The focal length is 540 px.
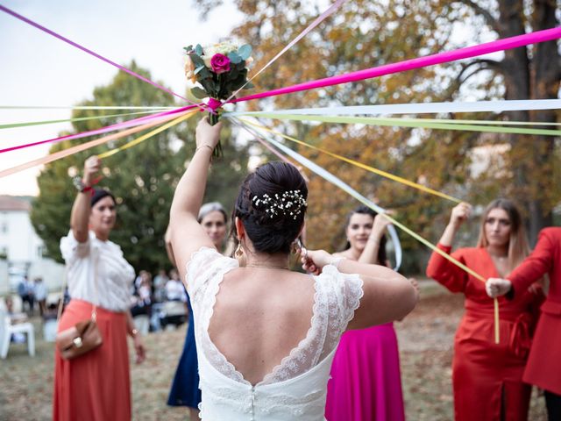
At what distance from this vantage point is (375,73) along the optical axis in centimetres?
201

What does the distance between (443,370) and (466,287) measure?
14.1 feet

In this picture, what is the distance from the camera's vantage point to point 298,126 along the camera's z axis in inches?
674

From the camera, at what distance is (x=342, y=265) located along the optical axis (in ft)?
6.82

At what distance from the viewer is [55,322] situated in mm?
13297

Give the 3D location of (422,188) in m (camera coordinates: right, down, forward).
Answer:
(0.75, -0.12, 2.89)

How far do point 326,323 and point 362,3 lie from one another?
7.31 metres

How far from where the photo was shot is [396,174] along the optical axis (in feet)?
32.4

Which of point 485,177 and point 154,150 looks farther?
point 154,150

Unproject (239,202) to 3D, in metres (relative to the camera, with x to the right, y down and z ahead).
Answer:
(-0.14, -0.03, 1.89)

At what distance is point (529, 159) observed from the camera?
28.0 feet

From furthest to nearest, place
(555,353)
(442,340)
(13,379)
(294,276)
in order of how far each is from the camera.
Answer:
1. (442,340)
2. (13,379)
3. (555,353)
4. (294,276)

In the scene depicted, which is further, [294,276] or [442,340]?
[442,340]

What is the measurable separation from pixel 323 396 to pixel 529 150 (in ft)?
25.4

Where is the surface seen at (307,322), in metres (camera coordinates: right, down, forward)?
(0.09, 0.37, 1.80)

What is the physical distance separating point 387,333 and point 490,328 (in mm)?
784

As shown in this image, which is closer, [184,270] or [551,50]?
[184,270]

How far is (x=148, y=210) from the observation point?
2417cm

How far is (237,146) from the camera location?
27.3 metres

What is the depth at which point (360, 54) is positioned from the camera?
8.75 metres

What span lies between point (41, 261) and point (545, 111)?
3393cm

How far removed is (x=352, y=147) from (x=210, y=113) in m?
7.28

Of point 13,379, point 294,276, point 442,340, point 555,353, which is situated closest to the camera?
point 294,276
